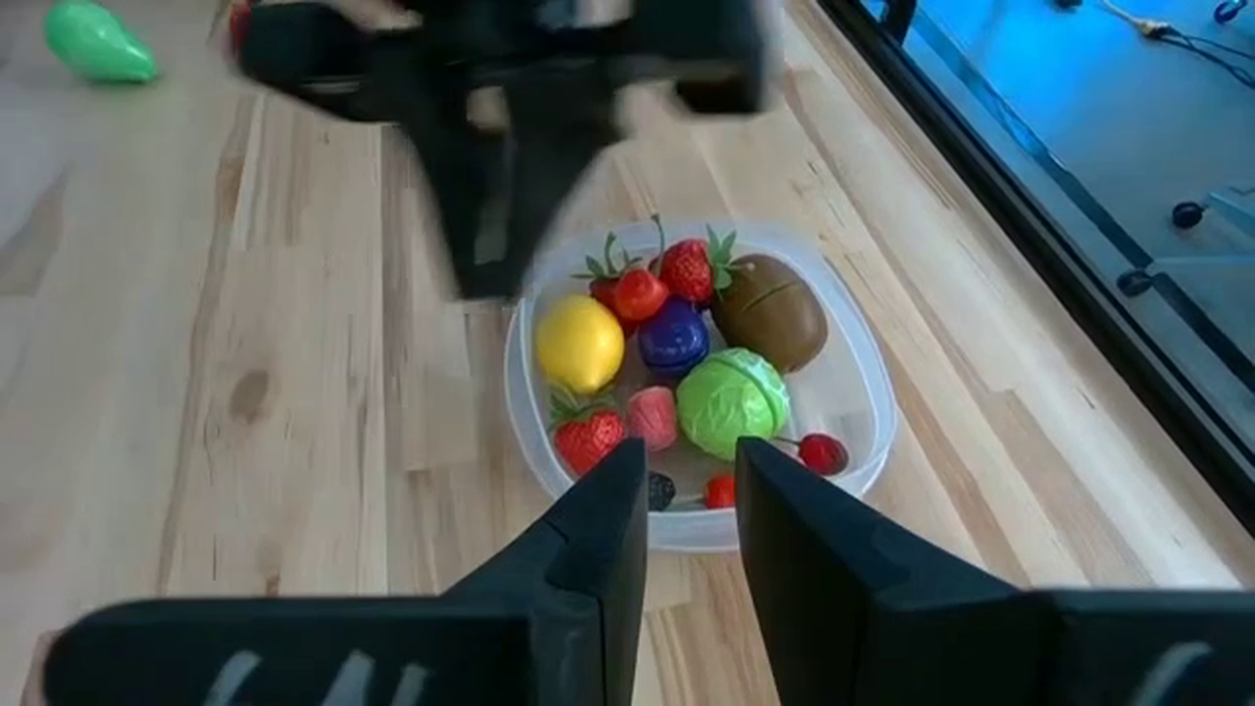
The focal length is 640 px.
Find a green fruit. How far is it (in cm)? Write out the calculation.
Location: (734, 393)
Opposite edges: (694, 443), (770, 366)
Span in the image = sqrt((770 - 694)^2 + (443 - 366)^2) = 108 px
Real span ≈ 5.1 cm
Depth = focal length * real span / span in the image = 640 * 5.1 / 108 = 30.2 cm
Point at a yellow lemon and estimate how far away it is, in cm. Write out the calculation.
Location: (577, 332)
Opposite edges: (557, 382), (602, 306)
Span in the image = sqrt((602 - 557)^2 + (382 - 306)^2) = 88 px
Real span ≈ 4.3 cm
Depth = focal length * real span / span in the image = 640 * 4.3 / 88 = 31.3 cm
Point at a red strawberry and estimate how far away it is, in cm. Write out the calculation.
Location: (591, 432)
Opposite edges: (555, 446), (599, 406)
Span in the image = sqrt((599 - 555)^2 + (446 - 406)^2) = 59 px
Real span ≈ 2.9 cm
Depth = focal length * real span / span in the image = 640 * 2.9 / 59 = 31.5 cm
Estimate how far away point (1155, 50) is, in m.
2.686
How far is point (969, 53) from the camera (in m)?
2.566
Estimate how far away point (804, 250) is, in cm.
41.2
